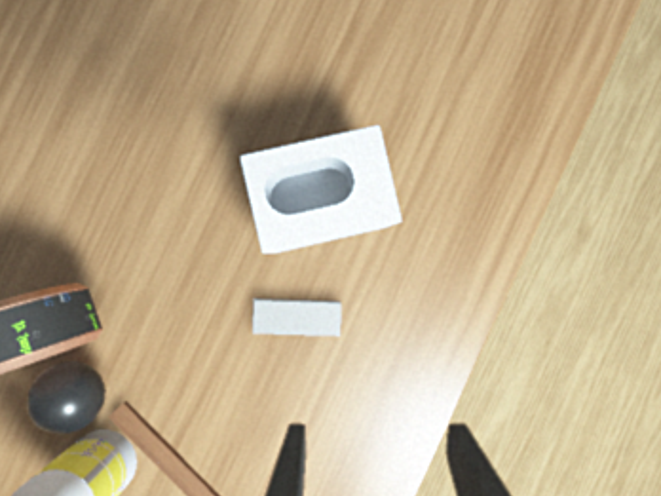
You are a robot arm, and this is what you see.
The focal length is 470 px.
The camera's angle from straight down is 2 degrees.
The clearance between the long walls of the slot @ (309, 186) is 27 millimeters.
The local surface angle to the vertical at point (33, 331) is 48 degrees.
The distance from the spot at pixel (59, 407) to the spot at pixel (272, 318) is 132 millimeters.
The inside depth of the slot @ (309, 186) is 35 millimeters.
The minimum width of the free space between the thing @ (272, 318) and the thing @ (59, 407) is 97 millimeters.
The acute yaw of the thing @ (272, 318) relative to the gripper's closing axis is 2 degrees.
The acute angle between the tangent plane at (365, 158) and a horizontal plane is 0 degrees.
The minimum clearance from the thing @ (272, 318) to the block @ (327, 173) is 31 millimeters.
